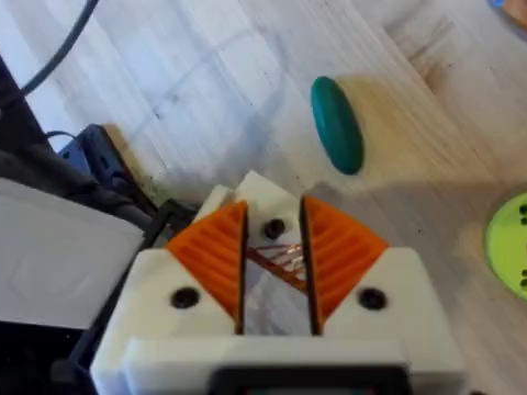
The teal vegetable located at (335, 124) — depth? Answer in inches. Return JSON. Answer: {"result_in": 13.3}
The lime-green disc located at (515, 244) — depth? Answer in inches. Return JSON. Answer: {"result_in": 12.2}
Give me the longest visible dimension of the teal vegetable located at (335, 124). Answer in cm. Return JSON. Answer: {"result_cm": 9.0}
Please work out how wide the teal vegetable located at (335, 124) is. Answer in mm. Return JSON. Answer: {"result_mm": 35}
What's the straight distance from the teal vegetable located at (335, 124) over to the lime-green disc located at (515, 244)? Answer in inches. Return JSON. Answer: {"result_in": 6.6}
